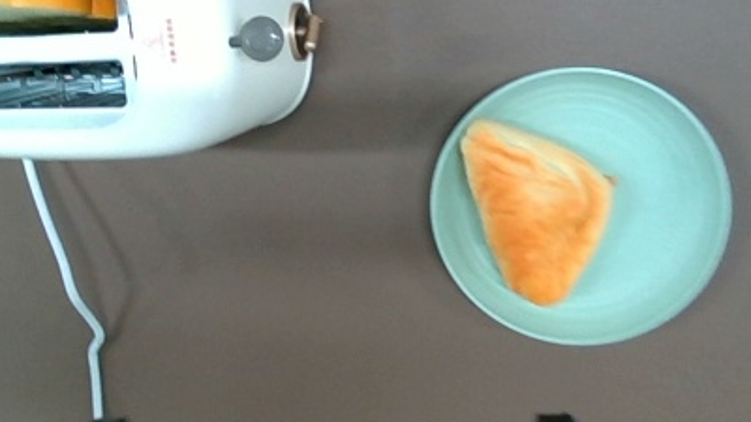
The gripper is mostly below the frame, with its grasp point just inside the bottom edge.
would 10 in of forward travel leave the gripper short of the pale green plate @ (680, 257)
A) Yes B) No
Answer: A)
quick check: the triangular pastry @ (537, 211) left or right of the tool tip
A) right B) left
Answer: A)
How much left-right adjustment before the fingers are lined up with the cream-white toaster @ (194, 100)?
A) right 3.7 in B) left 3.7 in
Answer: B)
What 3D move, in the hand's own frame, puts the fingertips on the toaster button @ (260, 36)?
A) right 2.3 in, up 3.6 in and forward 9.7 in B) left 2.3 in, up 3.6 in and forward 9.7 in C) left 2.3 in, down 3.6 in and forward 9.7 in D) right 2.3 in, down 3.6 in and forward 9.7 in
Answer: B)
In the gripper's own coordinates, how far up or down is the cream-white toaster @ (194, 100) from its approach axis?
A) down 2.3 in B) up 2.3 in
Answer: B)
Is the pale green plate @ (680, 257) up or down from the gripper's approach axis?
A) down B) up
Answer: A)
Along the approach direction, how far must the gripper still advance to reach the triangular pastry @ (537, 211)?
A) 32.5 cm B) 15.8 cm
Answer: A)
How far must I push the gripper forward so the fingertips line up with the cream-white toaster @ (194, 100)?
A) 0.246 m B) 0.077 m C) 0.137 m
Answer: A)
